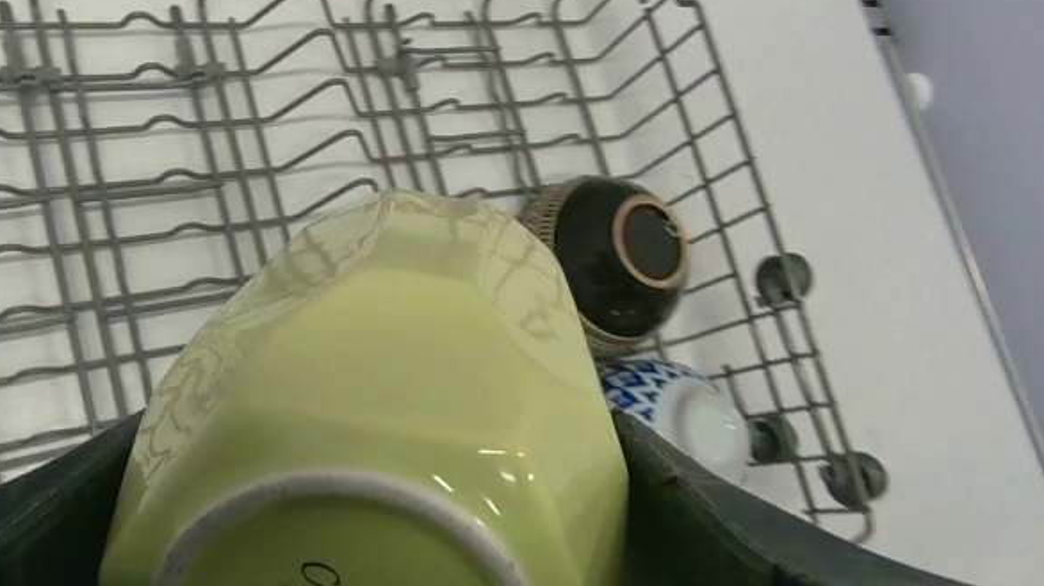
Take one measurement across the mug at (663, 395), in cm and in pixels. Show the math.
Real span ≈ 8.6 cm
Edges: (614, 363), (749, 450)
Span in the image = √((749 - 614)² + (450 - 363)²) = 161 px
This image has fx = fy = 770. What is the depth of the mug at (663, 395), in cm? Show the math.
Distance from the camera = focal length · real span / span in the image = 770 · 8.6 / 161 = 41.1 cm
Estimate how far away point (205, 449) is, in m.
0.09
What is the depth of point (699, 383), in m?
0.43
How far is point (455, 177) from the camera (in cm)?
46.8
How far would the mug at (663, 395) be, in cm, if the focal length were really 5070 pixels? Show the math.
Distance from the camera = focal length · real span / span in the image = 5070 · 8.6 / 161 = 270.8 cm
